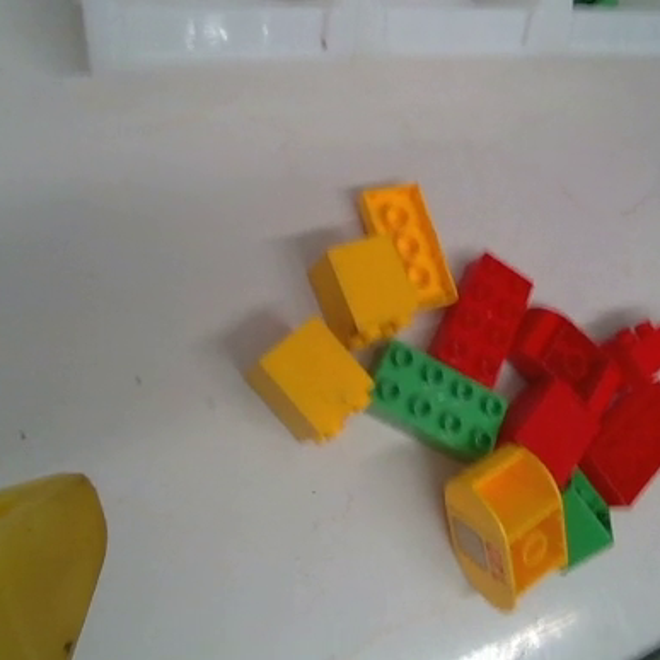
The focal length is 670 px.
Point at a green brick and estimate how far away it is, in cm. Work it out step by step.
Location: (422, 394)
Opposite edges: (376, 371), (495, 436)
Apparent span = √((495 − 376)² + (436 − 371)²) = 136 px
Real span ≈ 6.1 cm
Depth = focal length × real span / apparent span = 670 × 6.1 / 136 = 30.1 cm
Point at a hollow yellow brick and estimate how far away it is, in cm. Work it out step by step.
Location: (394, 208)
Opposite edges: (384, 186), (429, 308)
Apparent span = √((429 − 384)² + (308 − 186)²) = 130 px
Real span ≈ 6.4 cm
Depth = focal length × real span / apparent span = 670 × 6.4 / 130 = 33.0 cm
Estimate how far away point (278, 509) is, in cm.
27.5
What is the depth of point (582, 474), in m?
0.32
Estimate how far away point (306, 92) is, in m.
0.35
